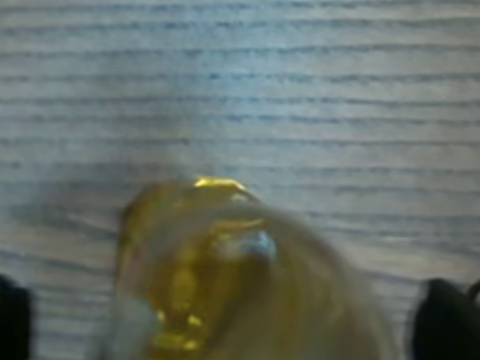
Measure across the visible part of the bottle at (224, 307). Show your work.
Actual span ≈ 8.7 cm
Edge pixels: (113, 307), (377, 307)
Span in the image = 377 - 113 = 264 px
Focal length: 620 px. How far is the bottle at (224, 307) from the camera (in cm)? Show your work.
Depth = focal length × actual span / span in the image = 620 × 8.7 / 264 = 20.4 cm
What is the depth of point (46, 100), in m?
0.202
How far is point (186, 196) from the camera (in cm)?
20.2
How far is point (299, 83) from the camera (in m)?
0.210
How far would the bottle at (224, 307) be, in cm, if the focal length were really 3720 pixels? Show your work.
Depth = focal length × actual span / span in the image = 3720 × 8.7 / 264 = 122.6 cm
